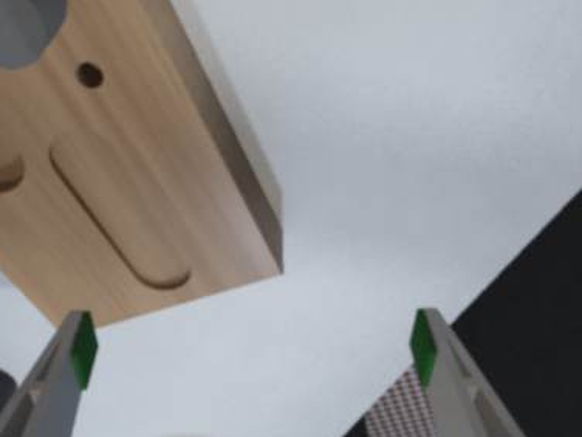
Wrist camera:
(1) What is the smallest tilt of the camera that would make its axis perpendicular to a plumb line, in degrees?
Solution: 53
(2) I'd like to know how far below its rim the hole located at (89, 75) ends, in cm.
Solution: 1.4
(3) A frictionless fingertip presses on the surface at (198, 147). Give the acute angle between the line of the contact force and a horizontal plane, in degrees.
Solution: 90
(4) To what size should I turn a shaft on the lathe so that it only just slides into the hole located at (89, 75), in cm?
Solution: 0.8
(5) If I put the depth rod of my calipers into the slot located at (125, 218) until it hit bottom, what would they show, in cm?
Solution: 0.3
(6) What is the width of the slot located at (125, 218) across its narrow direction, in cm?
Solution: 2.4
